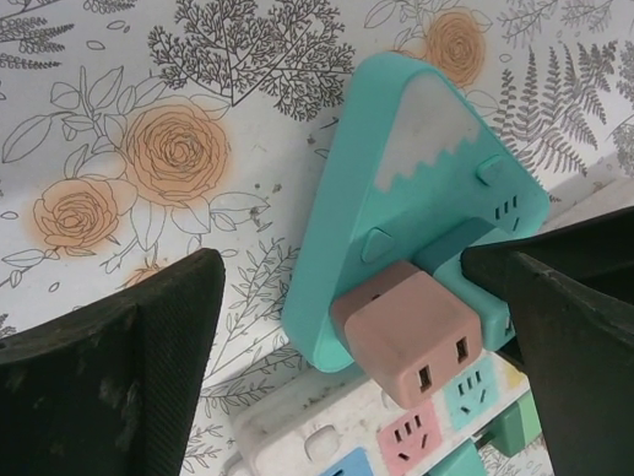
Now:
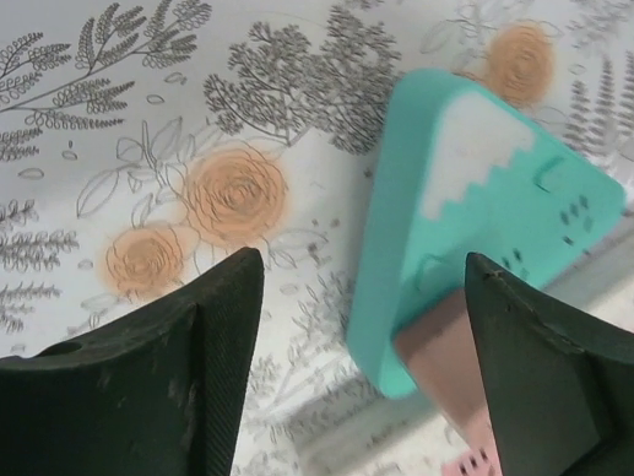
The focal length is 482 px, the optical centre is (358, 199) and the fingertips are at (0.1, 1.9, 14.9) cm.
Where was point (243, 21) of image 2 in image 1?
out of view
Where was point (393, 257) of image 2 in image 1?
[342, 227]
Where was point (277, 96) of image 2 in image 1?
[223, 55]
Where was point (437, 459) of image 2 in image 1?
[373, 422]
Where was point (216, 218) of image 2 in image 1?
[155, 175]
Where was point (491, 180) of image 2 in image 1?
[438, 162]
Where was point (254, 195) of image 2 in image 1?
[196, 154]
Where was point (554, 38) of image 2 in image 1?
[486, 27]
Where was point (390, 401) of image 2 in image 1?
[326, 373]
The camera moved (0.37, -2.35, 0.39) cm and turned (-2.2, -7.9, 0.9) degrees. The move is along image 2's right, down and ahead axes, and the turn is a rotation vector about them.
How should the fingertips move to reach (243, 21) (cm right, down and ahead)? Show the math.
Match in image 1: out of view, so can't triangulate
Depth ≈ 17.9 cm
Right of the camera = (x - centre x) × depth / focal length = (243 - 358) × 17.9 / 482 = -4.3 cm
Down from the camera = (y - centre y) × depth / focal length = (21 - 199) × 17.9 / 482 = -6.6 cm
Offset = (right, down, depth) - fingertips = (-4.3, -6.6, 17.9) - (0.1, 1.9, 14.9) = (-4.4, -8.5, 3.0) cm
Is that point where the fingertips would close? no
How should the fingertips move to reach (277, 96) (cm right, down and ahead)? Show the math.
Match in image 1: (223, 55)
Lens distortion: small
With the camera's turn undone = (223, 55) rotated by (2.2, 7.9, -0.9) degrees = (289, 41)
Parallax in y = 41 - 96 = -55 px
Pixels from centre = 41 - 199 = -158 px
Depth = (focal length × move down - pixels from centre × move ahead) / parallax = (482 × (-2.35) - (-158) × 0.39) / (-55) = (-1132.7 - (-61.62)) / (-55) = -1071.08 / (-55) = 19.5 cm
Right of the camera = (x - centre x) × depth / focal length = (277 - 358) × 19.5 / 482 = -3.3 cm
Down from the camera = (y - centre y) × depth / focal length = (96 - 199) × 19.5 / 482 = -4.2 cm
Offset = (right, down, depth) - fingertips = (-3.3, -4.2, 19.5) - (0.1, 1.9, 14.9) = (-3.4, -6.1, 4.6) cm
Is that point where the fingertips would close? no
